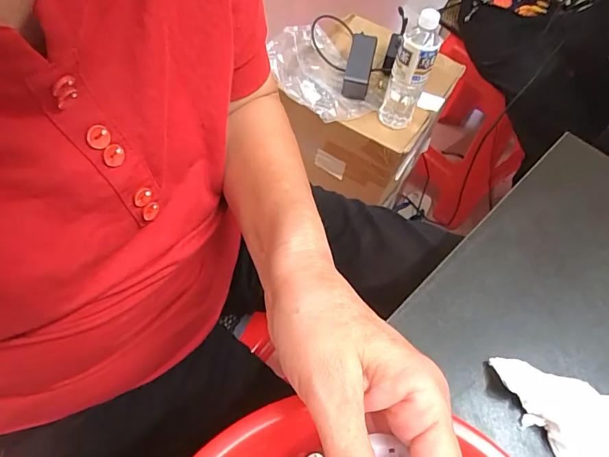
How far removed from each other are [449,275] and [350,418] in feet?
0.588

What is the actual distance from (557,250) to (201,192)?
0.288m

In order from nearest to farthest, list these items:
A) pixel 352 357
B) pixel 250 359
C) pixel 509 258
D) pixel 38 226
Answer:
pixel 352 357 < pixel 38 226 < pixel 509 258 < pixel 250 359

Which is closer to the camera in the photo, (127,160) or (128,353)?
(127,160)

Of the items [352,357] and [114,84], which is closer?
[352,357]

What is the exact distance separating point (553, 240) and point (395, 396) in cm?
24.9

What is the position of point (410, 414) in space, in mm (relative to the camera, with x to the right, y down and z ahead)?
(43, 75, 169)

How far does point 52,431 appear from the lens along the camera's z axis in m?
0.371

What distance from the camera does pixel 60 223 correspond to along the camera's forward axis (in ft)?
0.764

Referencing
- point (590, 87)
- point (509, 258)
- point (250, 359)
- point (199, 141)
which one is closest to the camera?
point (199, 141)

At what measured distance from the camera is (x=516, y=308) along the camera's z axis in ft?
1.012

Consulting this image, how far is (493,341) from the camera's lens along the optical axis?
28.9cm

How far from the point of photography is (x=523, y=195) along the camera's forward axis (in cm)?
36.5

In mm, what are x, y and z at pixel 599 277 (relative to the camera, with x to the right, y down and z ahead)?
(233, 39, 333)

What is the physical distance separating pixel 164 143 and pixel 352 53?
653 mm

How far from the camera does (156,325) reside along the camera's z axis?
34.3 cm

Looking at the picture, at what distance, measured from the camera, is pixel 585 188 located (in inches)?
15.32

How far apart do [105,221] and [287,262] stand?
123 millimetres

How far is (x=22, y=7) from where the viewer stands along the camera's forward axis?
18.0cm

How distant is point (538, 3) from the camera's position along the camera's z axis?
829 mm

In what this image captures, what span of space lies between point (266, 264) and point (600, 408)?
8.71 inches

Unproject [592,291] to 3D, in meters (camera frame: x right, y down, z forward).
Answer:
(0.222, 0.049, 0.325)

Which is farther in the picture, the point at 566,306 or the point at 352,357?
the point at 566,306
